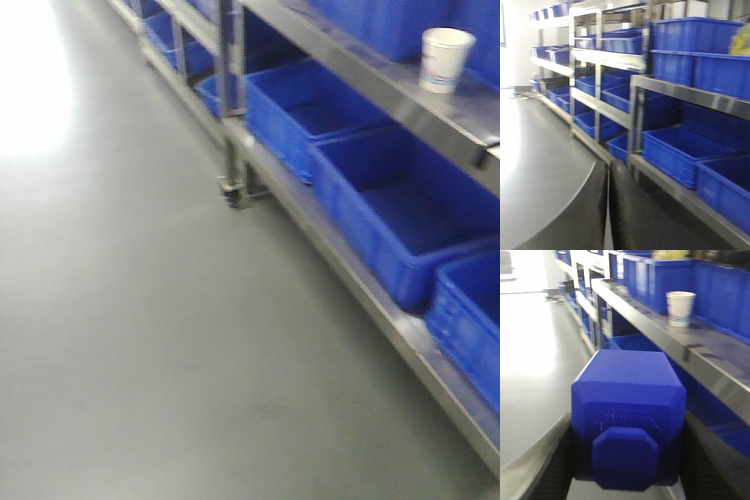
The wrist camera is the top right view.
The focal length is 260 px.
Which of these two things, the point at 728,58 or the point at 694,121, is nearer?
the point at 728,58

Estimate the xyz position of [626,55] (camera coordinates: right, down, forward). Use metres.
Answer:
(0.009, -0.475, 1.751)

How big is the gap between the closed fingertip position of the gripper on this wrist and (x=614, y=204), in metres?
0.03

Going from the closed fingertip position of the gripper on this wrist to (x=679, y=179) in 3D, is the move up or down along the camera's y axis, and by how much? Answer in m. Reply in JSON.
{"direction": "down", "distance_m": 0.263}

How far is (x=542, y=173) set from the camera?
2099 millimetres

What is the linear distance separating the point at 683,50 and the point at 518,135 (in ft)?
7.36

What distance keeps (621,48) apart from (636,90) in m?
0.44

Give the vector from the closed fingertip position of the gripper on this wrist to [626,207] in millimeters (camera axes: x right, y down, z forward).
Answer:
(8, 0, -43)

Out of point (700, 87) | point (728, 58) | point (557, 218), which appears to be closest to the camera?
point (557, 218)

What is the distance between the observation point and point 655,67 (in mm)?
1514

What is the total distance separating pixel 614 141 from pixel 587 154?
19.92 inches

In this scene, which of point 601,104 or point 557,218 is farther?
point 601,104

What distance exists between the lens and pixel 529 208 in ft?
5.49

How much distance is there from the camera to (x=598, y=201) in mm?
81

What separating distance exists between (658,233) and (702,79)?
1.17 m

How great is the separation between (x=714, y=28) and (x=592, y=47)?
1218mm

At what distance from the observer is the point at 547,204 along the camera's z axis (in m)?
1.72

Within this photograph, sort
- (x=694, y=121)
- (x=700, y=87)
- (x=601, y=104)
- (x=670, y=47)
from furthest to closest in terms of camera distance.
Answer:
1. (x=601, y=104)
2. (x=694, y=121)
3. (x=670, y=47)
4. (x=700, y=87)

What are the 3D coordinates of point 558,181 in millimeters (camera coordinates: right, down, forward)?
(-521, 439, 2011)

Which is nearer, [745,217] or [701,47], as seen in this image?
[745,217]

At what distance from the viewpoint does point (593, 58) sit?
2220mm

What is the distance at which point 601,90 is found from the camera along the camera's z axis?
2198 mm

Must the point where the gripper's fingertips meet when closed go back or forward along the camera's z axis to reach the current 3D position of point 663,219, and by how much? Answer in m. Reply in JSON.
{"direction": "back", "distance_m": 0.048}

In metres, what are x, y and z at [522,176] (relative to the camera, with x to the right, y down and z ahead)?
(-0.819, 0.413, 2.028)

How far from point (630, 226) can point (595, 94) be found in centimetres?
227.4

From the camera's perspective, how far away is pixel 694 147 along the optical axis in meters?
1.68

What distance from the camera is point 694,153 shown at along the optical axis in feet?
5.54
